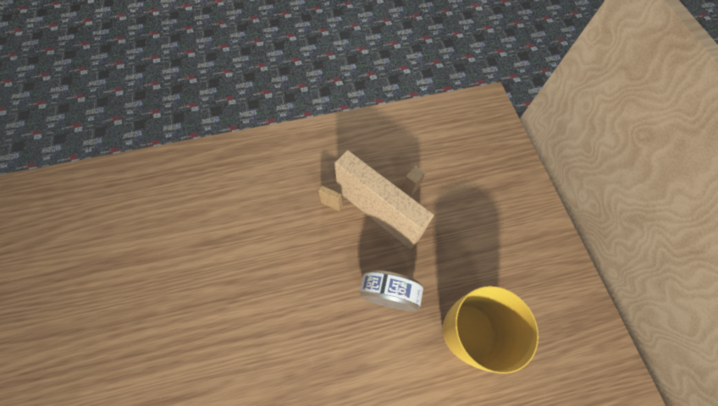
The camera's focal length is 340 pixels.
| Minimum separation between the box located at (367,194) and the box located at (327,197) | 15 mm |
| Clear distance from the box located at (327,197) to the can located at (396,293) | 118 mm |
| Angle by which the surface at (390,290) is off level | 4 degrees |
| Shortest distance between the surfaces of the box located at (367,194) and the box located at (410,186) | 46 mm |
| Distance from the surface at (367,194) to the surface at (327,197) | 73 mm |
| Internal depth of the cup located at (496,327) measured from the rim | 107 mm |
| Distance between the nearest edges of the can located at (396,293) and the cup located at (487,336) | 37 mm |
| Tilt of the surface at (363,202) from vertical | 0 degrees |
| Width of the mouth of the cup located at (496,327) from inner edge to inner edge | 92 mm |
